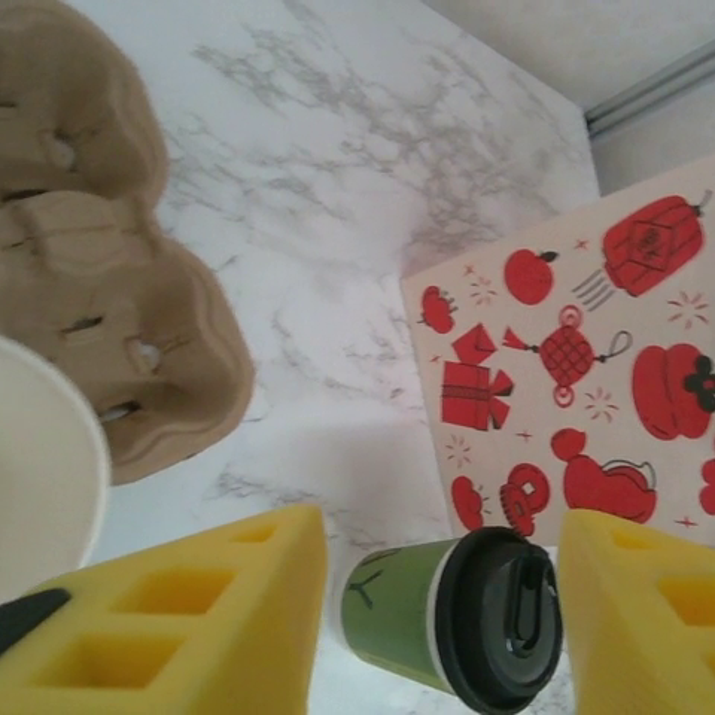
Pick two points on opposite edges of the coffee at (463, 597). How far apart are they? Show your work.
Physical size ~ 8.3 cm
Endpoints: (425, 684), (495, 528)
Size in the image = sqrt((495 - 425)**2 + (684 - 528)**2) = 171 px
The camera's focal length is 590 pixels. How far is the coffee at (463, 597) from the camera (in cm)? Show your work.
Depth = focal length * physical size / size in the image = 590 * 8.3 / 171 = 28.6 cm
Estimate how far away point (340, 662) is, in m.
0.348
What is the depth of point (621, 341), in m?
0.349
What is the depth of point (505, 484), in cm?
40.9
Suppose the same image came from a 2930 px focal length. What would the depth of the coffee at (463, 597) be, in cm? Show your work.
Depth = focal length * physical size / size in the image = 2930 * 8.3 / 171 = 142.2 cm
